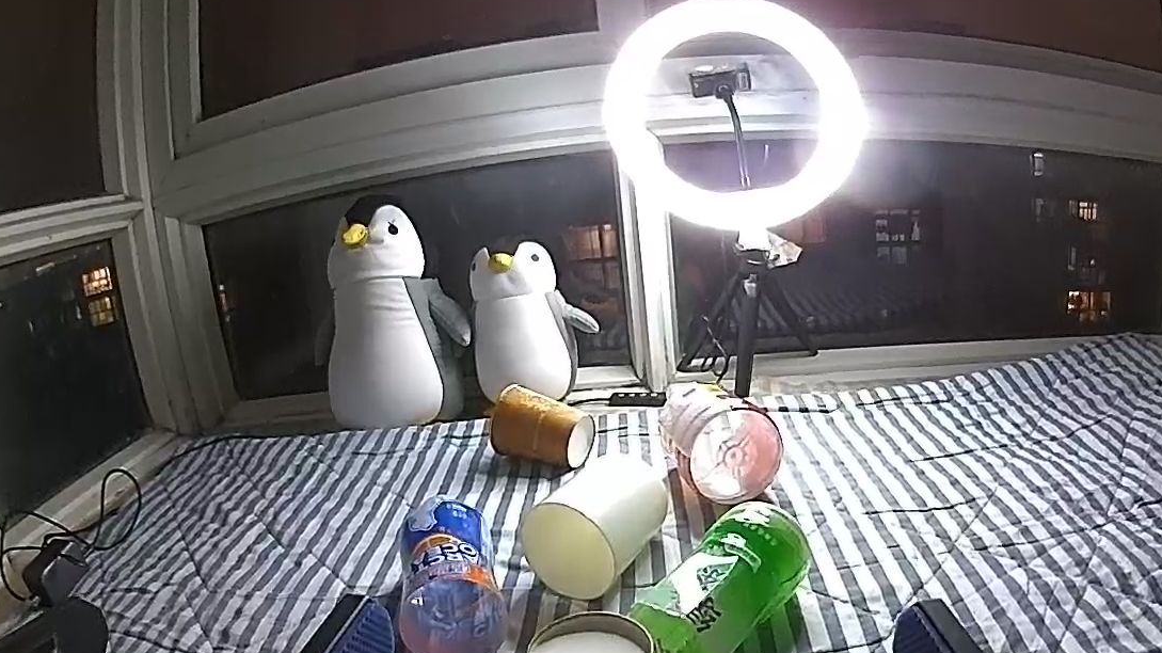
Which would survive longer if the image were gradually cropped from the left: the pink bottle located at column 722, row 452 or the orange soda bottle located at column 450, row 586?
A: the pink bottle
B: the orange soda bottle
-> A
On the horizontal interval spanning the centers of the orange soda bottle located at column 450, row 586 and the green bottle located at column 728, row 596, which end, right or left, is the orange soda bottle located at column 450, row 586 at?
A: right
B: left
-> B
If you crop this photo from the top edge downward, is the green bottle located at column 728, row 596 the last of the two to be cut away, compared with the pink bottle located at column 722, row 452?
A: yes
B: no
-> A
